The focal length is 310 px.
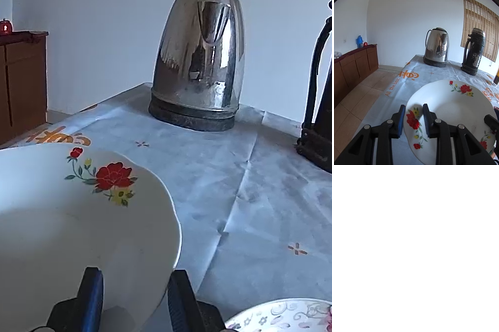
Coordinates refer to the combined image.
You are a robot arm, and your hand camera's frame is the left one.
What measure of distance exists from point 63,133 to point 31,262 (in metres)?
0.289

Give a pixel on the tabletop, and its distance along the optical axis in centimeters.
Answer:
(278, 194), 35.0 centimeters

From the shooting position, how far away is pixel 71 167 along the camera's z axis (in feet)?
0.642

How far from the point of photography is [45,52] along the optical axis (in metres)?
2.147

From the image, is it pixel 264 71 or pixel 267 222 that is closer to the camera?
pixel 267 222

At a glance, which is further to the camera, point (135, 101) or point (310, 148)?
point (135, 101)

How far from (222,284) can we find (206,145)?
9.86 inches

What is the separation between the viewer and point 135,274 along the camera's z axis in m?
0.128

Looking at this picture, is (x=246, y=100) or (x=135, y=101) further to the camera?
(x=246, y=100)

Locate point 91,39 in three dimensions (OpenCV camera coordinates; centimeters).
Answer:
(-49.9, -89.4, 196.5)

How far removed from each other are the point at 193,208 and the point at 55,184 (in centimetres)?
15.3

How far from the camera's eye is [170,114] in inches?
19.53

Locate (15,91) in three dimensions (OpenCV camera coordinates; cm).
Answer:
(-107.4, -56.8, 198.6)

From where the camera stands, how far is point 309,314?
16.6 centimetres

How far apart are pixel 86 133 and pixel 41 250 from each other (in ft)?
0.937

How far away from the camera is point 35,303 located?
133mm

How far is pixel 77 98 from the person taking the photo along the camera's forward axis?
87.46 inches

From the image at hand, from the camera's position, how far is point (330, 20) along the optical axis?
14.86 inches
